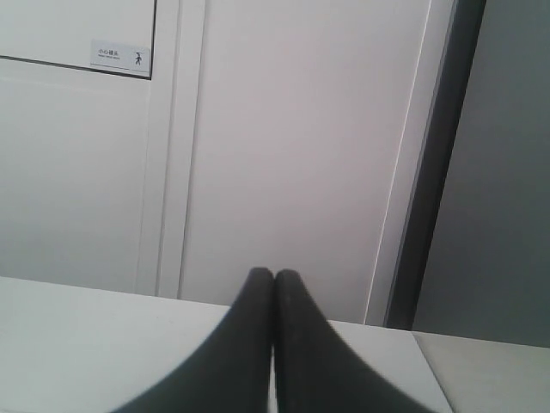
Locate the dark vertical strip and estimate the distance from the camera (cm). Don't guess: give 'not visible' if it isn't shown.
(438, 163), 90.2 centimeters

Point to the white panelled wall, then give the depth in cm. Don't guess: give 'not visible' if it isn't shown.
(259, 128), 99.4 centimeters

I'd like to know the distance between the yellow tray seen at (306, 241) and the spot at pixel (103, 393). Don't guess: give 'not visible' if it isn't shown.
not visible

